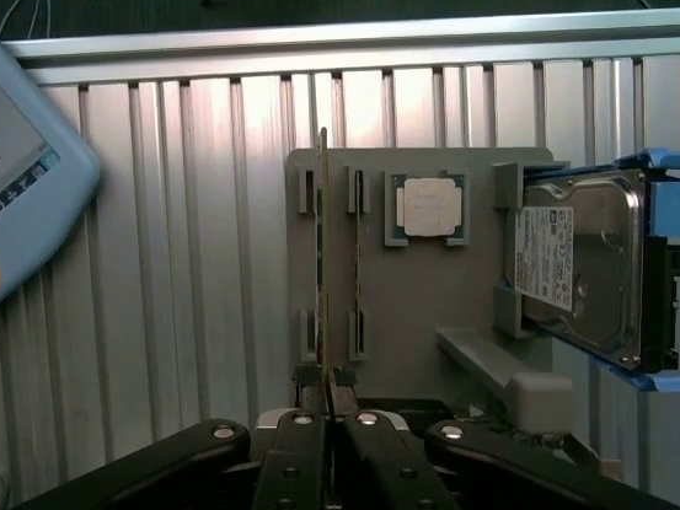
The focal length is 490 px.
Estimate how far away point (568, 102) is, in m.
0.380
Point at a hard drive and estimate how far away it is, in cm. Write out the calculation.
Position in the image: (595, 280)
Opposite edges: (593, 353), (600, 169)
Size in the image = √((600 − 593)² + (353 − 169)²) = 184 px
Actual size ≈ 10.0 cm
Distance = focal length × actual size / size in the image = 490 × 10.0 / 184 = 26.6 cm
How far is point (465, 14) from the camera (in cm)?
118.8
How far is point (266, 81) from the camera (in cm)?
38.0
